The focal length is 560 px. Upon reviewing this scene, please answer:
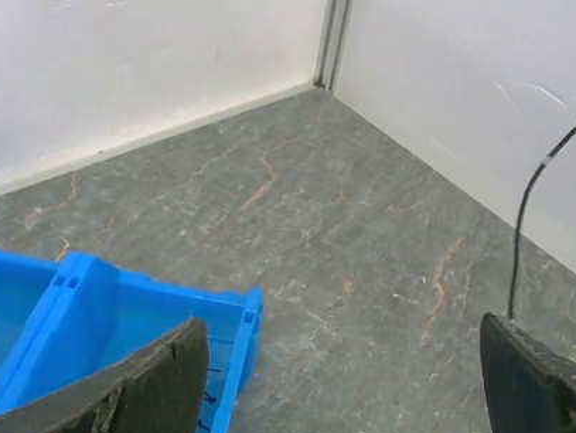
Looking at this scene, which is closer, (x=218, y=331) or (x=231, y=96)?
(x=218, y=331)

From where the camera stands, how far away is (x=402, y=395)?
0.533 m

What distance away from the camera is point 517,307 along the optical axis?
0.636 meters

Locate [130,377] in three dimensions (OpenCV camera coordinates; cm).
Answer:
(-2.9, 3.0, 10.3)

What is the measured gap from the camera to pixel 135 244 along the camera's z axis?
63.9 centimetres

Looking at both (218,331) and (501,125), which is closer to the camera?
(218,331)

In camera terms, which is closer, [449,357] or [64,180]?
[449,357]

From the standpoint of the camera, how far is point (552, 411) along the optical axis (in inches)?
3.61

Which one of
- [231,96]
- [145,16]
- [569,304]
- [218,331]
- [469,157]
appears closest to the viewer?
[218,331]

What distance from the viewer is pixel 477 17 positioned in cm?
72.4

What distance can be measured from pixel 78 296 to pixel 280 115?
0.487m

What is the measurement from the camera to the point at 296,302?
23.81 inches

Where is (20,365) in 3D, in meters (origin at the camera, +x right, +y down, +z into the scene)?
(-0.183, 0.104, 0.396)

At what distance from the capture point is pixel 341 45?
3.036ft

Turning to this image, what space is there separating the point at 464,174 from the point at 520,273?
18.8cm

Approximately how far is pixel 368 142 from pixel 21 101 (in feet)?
1.486

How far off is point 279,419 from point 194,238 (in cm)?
24.3

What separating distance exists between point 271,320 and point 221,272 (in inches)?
3.27

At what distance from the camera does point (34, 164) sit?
707 mm

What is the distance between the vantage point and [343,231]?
0.695 meters

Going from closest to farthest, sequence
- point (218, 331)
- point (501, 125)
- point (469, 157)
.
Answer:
point (218, 331)
point (501, 125)
point (469, 157)

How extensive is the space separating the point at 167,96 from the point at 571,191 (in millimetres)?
557

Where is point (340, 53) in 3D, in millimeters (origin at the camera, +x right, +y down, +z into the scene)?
(89, -268, 935)
